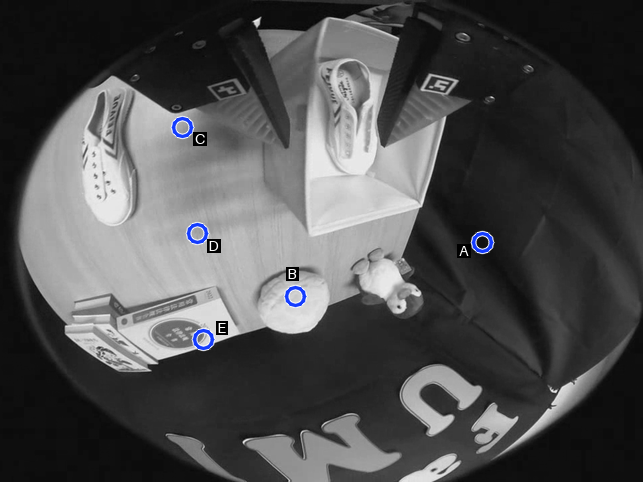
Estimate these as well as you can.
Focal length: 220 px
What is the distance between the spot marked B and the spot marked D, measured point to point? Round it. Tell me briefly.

My estimate is 22 centimeters.

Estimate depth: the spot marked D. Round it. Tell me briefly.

It's roughly 33 centimeters from the lens.

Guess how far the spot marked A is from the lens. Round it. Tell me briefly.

The depth is 73 centimeters.

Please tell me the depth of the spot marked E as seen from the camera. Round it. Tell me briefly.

Looks like 42 centimeters.

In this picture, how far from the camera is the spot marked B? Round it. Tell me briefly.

41 centimeters.

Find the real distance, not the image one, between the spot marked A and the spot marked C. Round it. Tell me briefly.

About 101 centimeters, straight-line.

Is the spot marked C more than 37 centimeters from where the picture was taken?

No.

